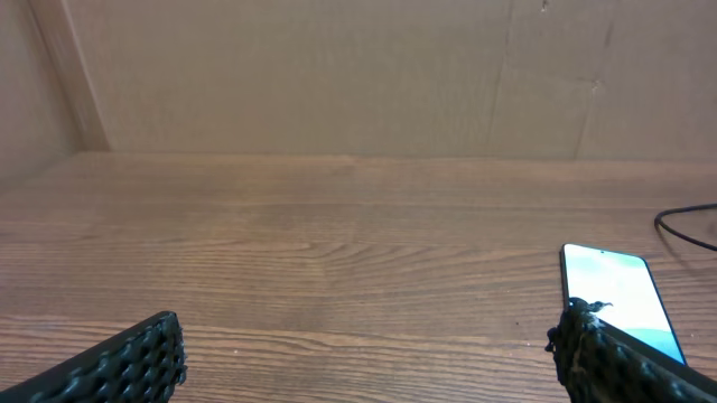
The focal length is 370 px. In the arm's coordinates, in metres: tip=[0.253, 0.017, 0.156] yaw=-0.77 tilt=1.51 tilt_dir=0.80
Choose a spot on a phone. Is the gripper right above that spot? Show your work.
Phone: pixel (606, 275)
Spot straight below the gripper: below the picture
Gap right in the picture ≈ 0.235 m
Gap up in the picture ≈ 0.197 m
Picture right, in the arm's axes = (cos(yaw), sin(yaw)) = (cos(-0.77), sin(-0.77)) = (0.718, -0.696)
Picture up, in the arm's axes = (-sin(yaw), cos(yaw)) = (0.696, 0.718)
Move = gap right · picture right + gap up · picture up = 0.235 · (0.718, -0.696) + 0.197 · (0.696, 0.718) = (0.306, -0.022) m
Goal = tip + move = (0.253, 0.017) + (0.306, -0.022) = (0.559, -0.005) m
Length of the move = √(0.306² + (-0.022)²) = 0.307 m
Lined up (within 0.02 m)? 0.307 ≥ 0.02, so no
